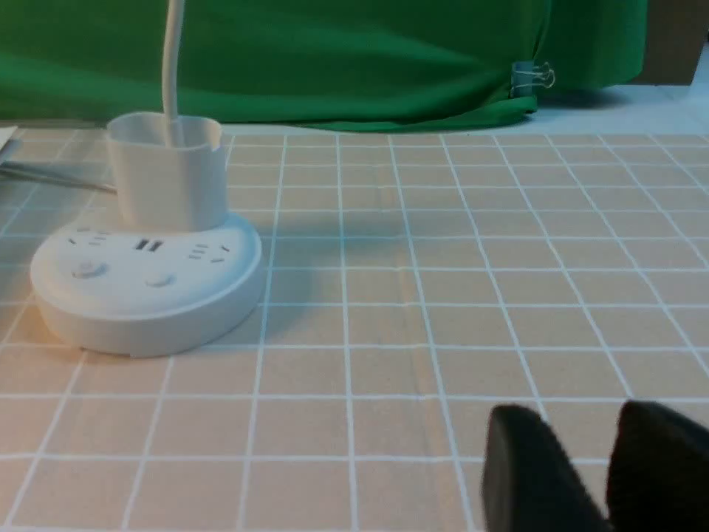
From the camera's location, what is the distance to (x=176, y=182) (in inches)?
15.46

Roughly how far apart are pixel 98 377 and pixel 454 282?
0.219 metres

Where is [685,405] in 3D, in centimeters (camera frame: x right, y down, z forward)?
(16.7, 7.1, 34.5)

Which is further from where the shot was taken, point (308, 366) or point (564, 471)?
point (308, 366)

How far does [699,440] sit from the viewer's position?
9.6 centimetres

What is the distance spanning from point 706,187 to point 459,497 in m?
0.384

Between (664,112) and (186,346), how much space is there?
21.59 inches

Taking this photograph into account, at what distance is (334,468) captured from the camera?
0.303 metres

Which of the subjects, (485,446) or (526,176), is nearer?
(485,446)

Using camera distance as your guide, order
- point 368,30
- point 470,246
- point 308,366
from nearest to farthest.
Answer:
1. point 308,366
2. point 470,246
3. point 368,30

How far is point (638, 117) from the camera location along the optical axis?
2.199 ft

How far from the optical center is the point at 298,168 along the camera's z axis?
1.838 feet

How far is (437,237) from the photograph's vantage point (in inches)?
18.65

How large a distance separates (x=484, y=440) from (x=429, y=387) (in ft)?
0.136

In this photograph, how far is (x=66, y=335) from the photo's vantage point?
360 millimetres

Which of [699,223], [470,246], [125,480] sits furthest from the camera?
[699,223]

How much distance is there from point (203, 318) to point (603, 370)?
21.7 centimetres

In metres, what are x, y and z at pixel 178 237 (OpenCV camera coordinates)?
(-0.107, -0.017, 0.405)

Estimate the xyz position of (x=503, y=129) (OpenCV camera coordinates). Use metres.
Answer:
(0.139, -0.128, 0.638)

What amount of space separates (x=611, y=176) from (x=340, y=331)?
11.87 inches

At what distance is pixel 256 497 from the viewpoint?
28.8cm

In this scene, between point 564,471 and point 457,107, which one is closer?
point 564,471

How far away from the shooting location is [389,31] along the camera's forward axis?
602 mm
